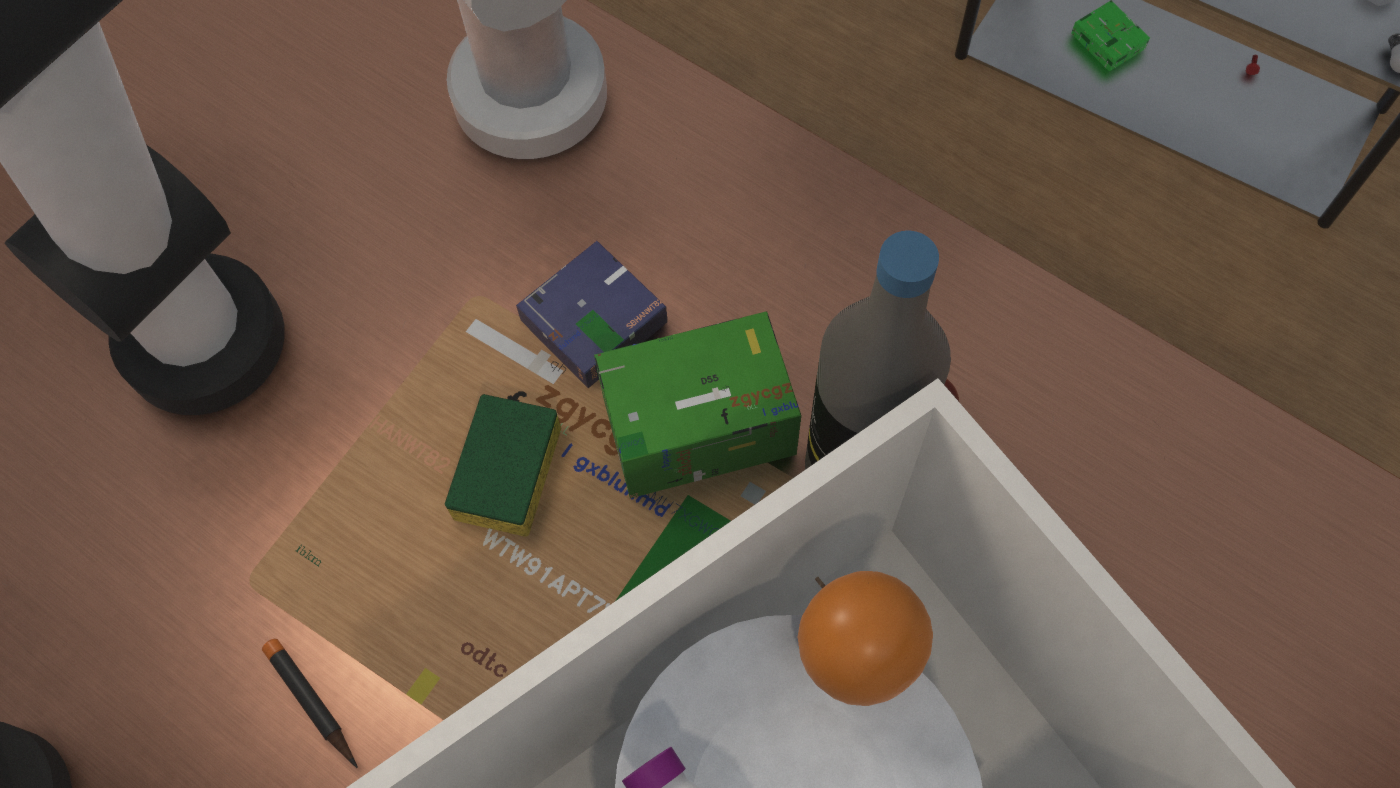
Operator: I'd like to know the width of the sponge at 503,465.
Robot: ~6 cm
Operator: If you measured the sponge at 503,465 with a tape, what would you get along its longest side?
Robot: ~9 cm
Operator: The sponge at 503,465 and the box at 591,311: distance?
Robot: ~13 cm
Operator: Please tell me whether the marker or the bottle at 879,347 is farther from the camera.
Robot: the marker
